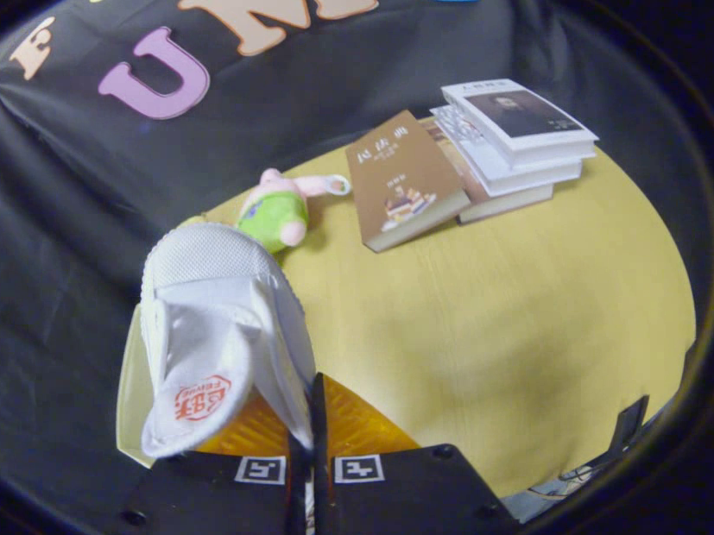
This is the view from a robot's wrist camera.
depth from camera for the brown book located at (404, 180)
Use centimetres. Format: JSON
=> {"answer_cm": 40.0}
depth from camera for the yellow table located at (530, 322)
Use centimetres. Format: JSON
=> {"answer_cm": 29.5}
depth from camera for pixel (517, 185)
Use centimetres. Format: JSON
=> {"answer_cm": 33.1}
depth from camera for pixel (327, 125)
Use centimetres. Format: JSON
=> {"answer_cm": 67.5}
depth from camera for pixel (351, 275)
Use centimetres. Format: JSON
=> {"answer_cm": 42.5}
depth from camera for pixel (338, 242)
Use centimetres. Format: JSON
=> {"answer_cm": 47.0}
